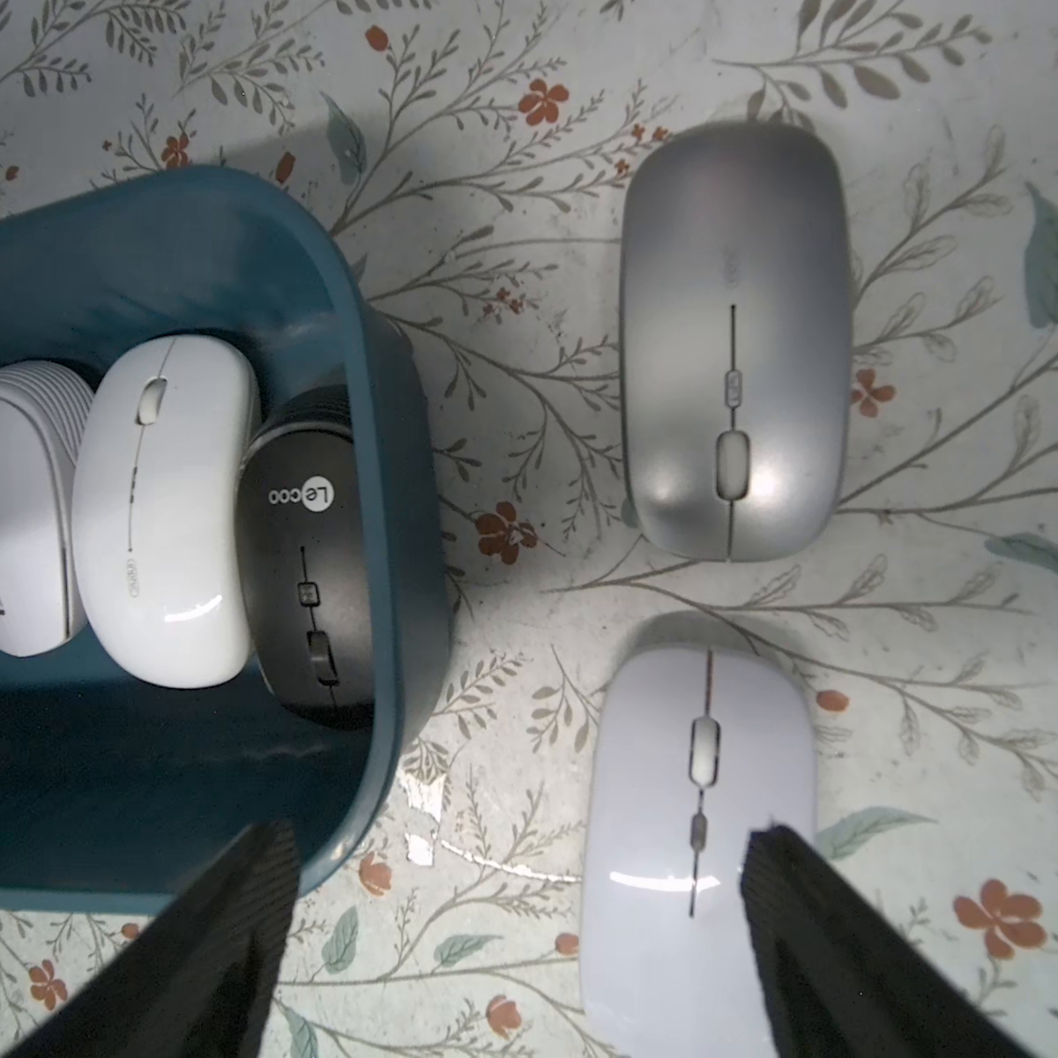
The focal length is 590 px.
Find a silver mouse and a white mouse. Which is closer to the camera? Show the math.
Silver mouse: pixel (735, 240), depth ≈ 14.8 cm
White mouse: pixel (176, 409), depth ≈ 18.4 cm
Compare the depths: 14.8 < 18.4
Answer: silver mouse
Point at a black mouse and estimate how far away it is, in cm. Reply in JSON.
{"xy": [300, 504], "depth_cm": 16.6}
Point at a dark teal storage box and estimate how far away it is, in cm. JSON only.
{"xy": [53, 784], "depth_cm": 21.4}
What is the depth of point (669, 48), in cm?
17.5
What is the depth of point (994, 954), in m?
0.155
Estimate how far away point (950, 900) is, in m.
0.157
